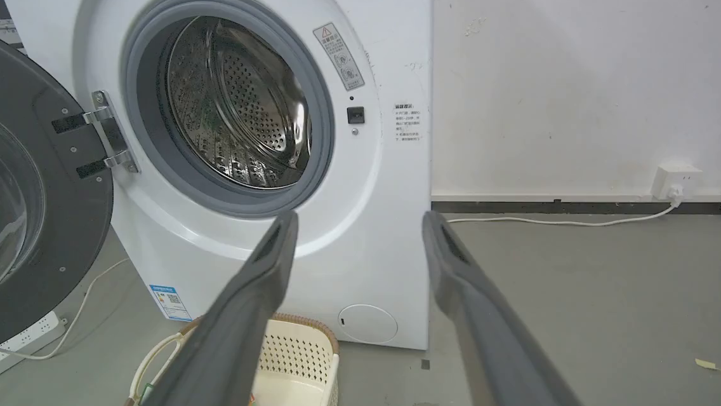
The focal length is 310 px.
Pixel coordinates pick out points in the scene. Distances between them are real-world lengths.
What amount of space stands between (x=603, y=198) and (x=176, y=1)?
1.109 metres

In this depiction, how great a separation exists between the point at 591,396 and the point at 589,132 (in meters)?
0.648

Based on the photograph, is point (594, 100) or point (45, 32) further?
point (594, 100)

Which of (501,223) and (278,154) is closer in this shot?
(278,154)

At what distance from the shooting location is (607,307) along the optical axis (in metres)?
0.669

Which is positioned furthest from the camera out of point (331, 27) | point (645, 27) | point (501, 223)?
point (501, 223)

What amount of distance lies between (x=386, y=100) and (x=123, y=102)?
1.362ft

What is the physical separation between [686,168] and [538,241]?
0.444 meters

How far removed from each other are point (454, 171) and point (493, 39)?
0.365 meters

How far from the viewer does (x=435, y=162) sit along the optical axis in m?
0.958

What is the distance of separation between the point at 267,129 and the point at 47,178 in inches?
19.25

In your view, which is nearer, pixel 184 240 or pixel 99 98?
pixel 99 98

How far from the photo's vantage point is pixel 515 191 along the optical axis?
37.67 inches

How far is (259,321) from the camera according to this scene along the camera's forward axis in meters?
0.076

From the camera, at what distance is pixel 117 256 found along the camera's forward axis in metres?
1.039

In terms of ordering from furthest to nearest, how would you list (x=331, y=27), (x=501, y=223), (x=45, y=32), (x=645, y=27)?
(x=501, y=223) → (x=645, y=27) → (x=45, y=32) → (x=331, y=27)

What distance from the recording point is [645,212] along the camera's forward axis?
903 mm

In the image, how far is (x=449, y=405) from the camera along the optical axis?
1.765 feet

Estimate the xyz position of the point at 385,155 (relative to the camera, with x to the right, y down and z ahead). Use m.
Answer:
(0.032, -0.062, 0.409)

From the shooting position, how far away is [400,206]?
0.443m

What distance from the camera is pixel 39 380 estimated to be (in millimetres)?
636

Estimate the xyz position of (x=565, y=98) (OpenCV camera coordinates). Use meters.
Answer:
(0.531, -0.271, 0.811)

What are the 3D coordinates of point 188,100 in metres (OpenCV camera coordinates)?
(-0.335, -0.199, 0.587)
